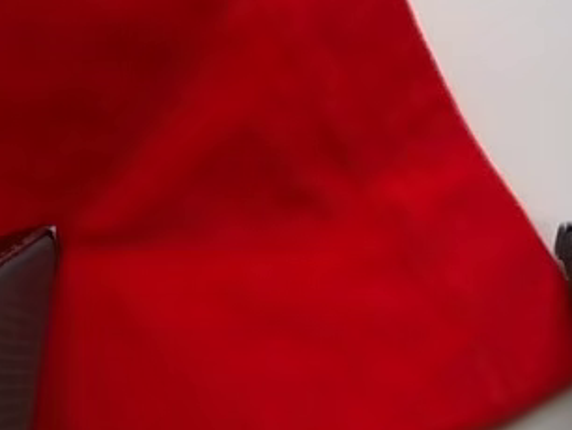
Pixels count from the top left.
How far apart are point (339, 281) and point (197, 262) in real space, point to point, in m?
0.019 m

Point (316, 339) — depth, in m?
0.094 m

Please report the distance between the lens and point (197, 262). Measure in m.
0.097 m

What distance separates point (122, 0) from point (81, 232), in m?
0.031 m

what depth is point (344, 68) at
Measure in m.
0.098 m

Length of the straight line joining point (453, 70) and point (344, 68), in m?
0.016 m

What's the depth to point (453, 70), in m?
0.103 m

